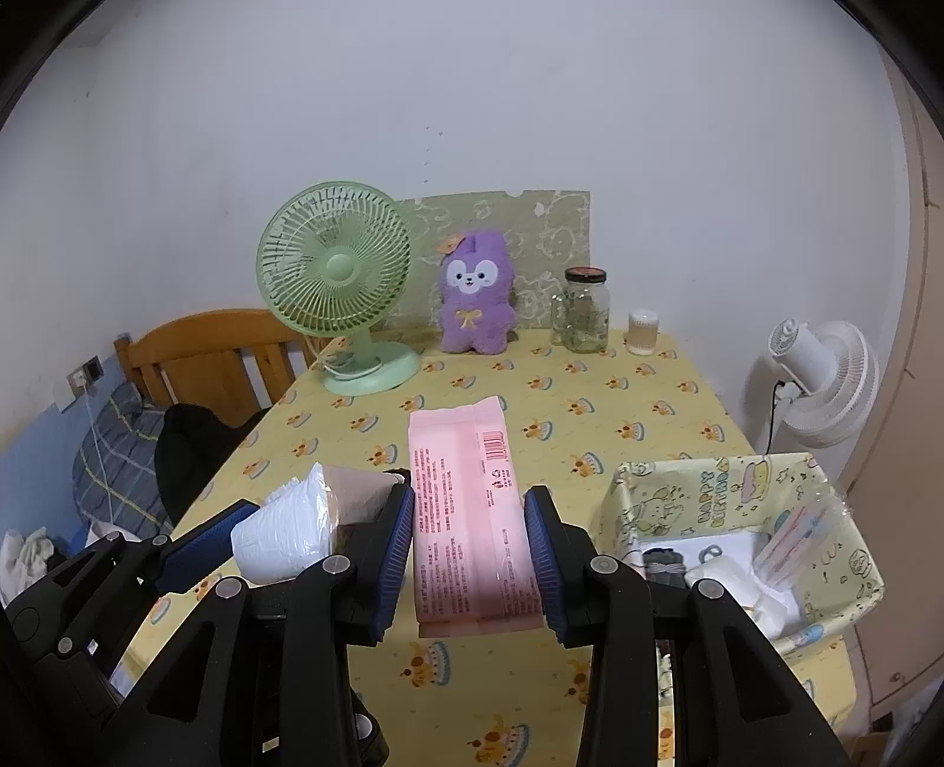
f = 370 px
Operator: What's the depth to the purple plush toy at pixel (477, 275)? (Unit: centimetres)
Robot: 58.9 centimetres
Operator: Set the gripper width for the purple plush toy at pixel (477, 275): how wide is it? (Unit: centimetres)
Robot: 11.7 centimetres
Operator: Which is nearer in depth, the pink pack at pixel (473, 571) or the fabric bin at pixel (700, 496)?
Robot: The pink pack
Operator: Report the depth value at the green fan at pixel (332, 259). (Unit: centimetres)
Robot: 39.7 centimetres
